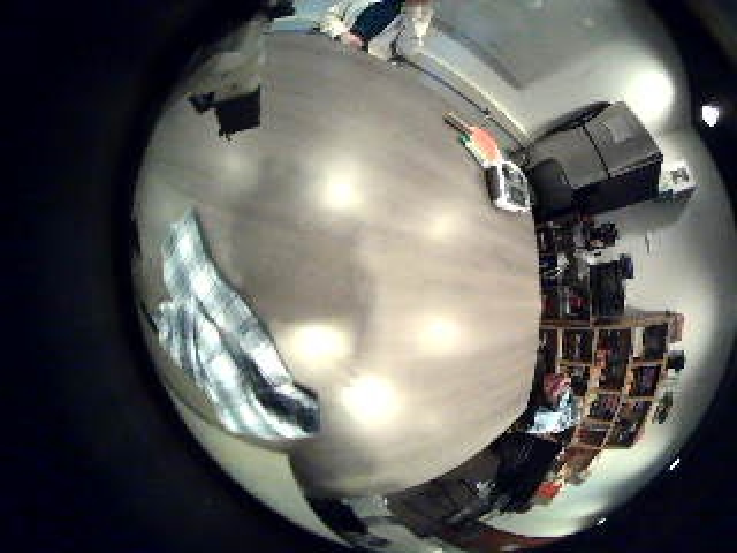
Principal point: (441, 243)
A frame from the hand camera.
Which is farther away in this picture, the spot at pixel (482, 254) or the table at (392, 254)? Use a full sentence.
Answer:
In terms of distance to the camera, between the spot at pixel (482, 254) and the table at (392, 254) the larger belongs to the spot at pixel (482, 254).
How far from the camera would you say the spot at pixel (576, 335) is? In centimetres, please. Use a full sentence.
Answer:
The z-distance from the camera to the spot at pixel (576, 335) is 137.9 cm.
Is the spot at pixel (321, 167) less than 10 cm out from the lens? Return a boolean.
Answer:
false
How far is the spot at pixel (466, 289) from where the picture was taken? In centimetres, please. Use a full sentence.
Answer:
The distance between the lens and the spot at pixel (466, 289) is 35.3 cm.
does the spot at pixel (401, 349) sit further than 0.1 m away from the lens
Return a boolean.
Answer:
true
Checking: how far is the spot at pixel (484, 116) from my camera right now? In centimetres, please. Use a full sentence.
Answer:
From where the picture was taken, the spot at pixel (484, 116) is about 149.1 cm away.
